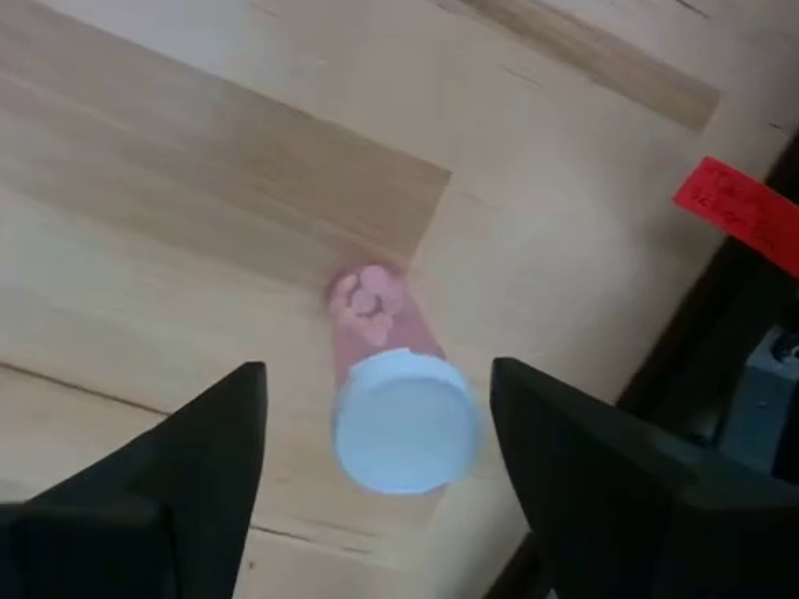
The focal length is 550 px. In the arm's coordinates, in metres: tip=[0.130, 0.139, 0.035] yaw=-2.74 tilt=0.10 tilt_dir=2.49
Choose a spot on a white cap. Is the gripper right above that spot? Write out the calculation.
White cap: at (390, 400)
Spot straight below the gripper: (390, 387)
Gap right in the image ≈ -0.003 m
Gap up in the image ≈ 0.009 m, ignoring height (the point only appears below the landing spot because of the viewpoint)
Image right, in the arm's axes = (cos(yaw), sin(yaw)) = (cos(-2.74), sin(-2.74)) = (-0.920, -0.391)
Image up, in the arm's axes = (-sin(yaw), cos(yaw)) = (0.391, -0.920)
Move = gap right * image right + gap up * image up = -0.003 * (-0.920, -0.391) + 0.009 * (0.391, -0.920) = (0.006, -0.007) m
Target = tip + move = (0.130, 0.139) + (0.006, -0.007) = (0.136, 0.132) m
Length of the move = sqrt(0.006^2 + (-0.007)^2) = 0.009 m
Lined up (within 0.02 m)? 0.009 < 0.02, so yes
